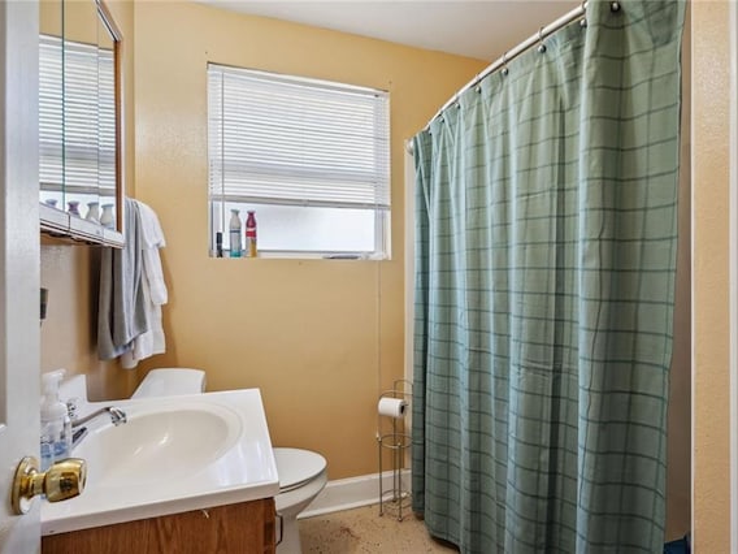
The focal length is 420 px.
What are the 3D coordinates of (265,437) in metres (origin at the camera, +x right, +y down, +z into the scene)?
(-0.26, 0.40, 1.05)

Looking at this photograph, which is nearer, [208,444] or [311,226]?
[208,444]

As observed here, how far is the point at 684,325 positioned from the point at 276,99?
192 centimetres

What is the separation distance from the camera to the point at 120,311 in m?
1.37

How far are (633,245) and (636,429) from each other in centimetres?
46

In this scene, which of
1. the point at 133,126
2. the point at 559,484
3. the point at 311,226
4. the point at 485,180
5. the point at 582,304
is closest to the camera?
the point at 582,304

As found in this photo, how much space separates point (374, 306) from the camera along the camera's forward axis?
2.16 meters

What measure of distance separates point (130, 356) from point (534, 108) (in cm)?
163

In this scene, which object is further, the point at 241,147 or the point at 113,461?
the point at 241,147

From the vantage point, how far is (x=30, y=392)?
22.6 inches

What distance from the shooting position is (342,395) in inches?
83.3

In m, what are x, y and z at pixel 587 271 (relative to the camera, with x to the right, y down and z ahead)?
(0.55, -0.01, 1.03)

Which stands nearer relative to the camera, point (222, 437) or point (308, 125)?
point (222, 437)

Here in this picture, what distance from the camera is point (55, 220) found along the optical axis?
814mm

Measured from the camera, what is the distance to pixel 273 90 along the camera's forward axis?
6.76 feet

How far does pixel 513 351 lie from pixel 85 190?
1.30 meters

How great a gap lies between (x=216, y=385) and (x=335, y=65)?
166 cm

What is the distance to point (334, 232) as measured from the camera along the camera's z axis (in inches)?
86.5

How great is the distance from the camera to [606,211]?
1.02 metres

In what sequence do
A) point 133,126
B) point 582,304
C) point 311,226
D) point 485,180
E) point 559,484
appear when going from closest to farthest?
point 582,304
point 559,484
point 485,180
point 133,126
point 311,226

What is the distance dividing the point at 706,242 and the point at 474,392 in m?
0.95

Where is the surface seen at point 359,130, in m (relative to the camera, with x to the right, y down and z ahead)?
(-0.05, -0.77, 2.18)

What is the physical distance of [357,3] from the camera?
1.86 meters
